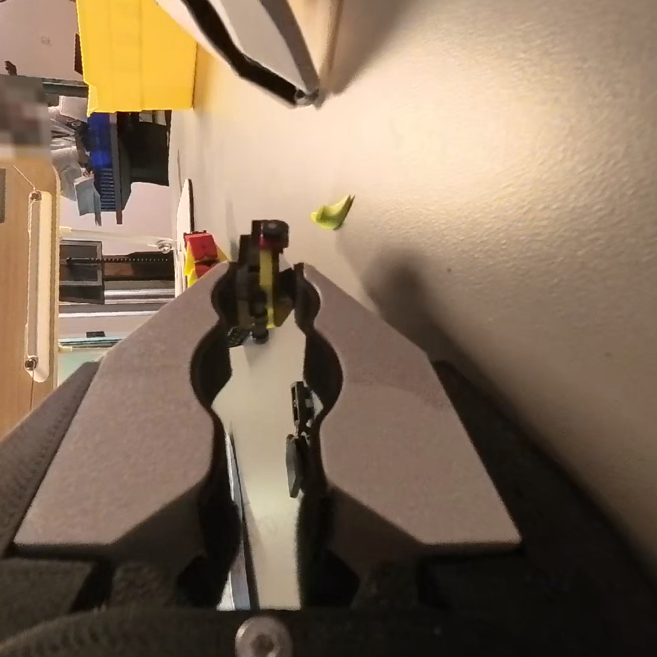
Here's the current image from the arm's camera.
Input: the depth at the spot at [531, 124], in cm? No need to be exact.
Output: Roughly 8cm.
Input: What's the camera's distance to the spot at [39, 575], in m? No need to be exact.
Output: Roughly 0.06m.
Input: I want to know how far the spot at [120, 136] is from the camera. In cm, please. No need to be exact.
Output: Roughly 223cm.
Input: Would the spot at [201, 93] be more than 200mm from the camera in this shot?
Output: Yes.
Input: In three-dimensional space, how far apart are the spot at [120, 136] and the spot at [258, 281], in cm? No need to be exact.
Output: Roughly 251cm.
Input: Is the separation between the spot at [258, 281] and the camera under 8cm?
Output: No.
